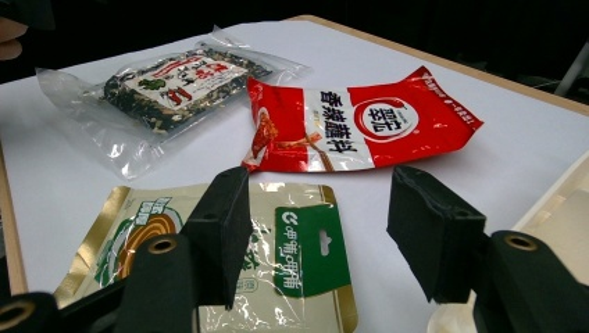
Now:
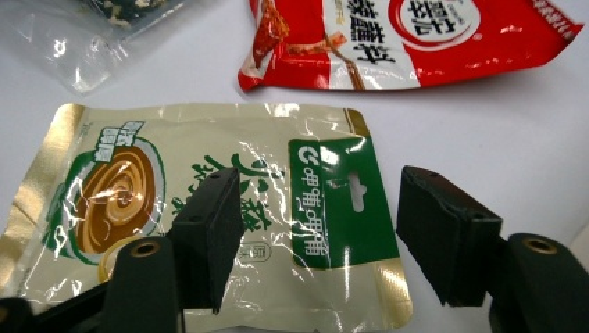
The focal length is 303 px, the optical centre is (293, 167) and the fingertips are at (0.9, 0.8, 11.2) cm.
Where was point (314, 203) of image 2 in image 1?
[292, 251]
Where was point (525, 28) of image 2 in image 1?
[449, 125]
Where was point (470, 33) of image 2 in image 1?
[411, 129]
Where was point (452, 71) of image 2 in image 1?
[398, 156]
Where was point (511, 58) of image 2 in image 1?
[439, 145]
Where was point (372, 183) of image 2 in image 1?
[336, 236]
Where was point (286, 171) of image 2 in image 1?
[272, 228]
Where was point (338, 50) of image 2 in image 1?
[315, 144]
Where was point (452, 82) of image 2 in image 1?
[398, 163]
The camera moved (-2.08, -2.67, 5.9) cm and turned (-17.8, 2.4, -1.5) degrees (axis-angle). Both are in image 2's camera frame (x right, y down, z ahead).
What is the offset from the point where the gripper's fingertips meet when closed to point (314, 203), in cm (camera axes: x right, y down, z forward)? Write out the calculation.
Same point in image 1: (292, 251)
Lens distortion: small
With the camera's turn undone = (292, 251) rotated by (17.8, -2.4, 1.5) degrees = (279, 155)
Shift in y = 155 - 203 = -48 px
Pixels from centre = 155 - 167 = -12 px
Depth = (focal length * move down - pixels from centre * move ahead) / shift = (303 * (-2.67) - (-12) * 5.9) / (-48) = (-809.01 - (-70.8)) / (-48) = -738.21 / (-48) = 15.4 cm
Right of the camera = (x - centre x) * depth / focal length = (314 - 293) * 15.4 / 303 = 1.1 cm
Down from the camera = (y - centre y) * depth / focal length = (203 - 167) * 15.4 / 303 = 1.8 cm
Offset = (right, down, depth) - fingertips = (1.1, 1.8, 15.4) - (0.9, 0.8, 11.2) = (0.2, 1.0, 4.2) cm
Between the fingers? no
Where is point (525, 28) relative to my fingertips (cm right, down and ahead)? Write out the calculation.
Same point in image 1: (449, 125)
Lens distortion: small
With the camera's turn undone = (449, 125) rotated by (17.8, -2.4, 1.5) degrees = (450, 28)
Shift in x = 450 - 525 = -75 px
Pixels from centre = 450 - 293 = 157 px
Depth = (focal length * move right - pixels from centre * move ahead) / shift = (303 * (-2.08) - 157 * 5.9) / (-75) = (-630.24 - 926.3) / (-75) = -1556.54 / (-75) = 20.8 cm
Right of the camera: about 16.1 cm
Down from the camera: about -9.7 cm
Offset = (right, down, depth) - fingertips = (16.1, -9.7, 20.8) - (0.9, 0.8, 11.2) = (15.2, -10.5, 9.6) cm
Between the fingers? no
